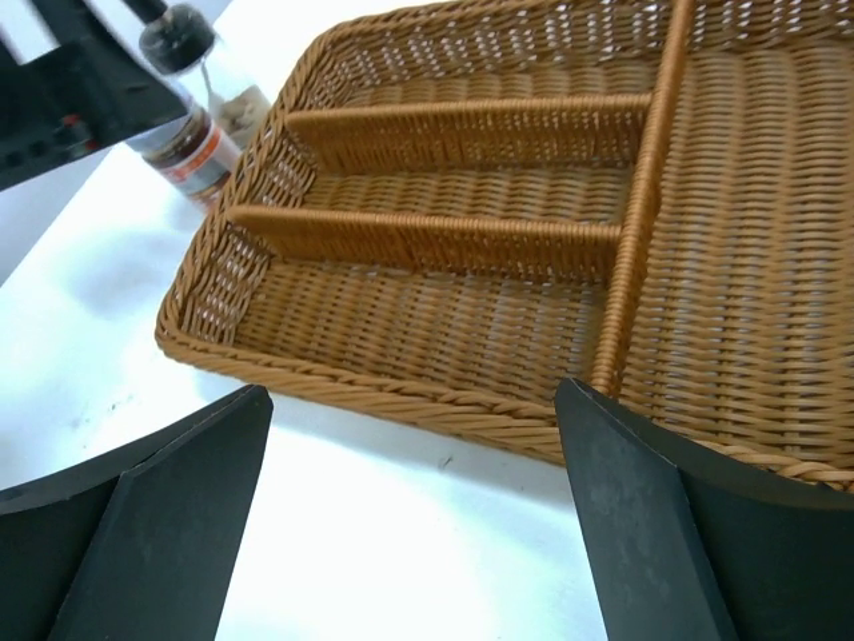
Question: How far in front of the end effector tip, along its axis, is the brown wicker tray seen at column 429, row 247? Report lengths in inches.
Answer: Roughly 5.9 in.

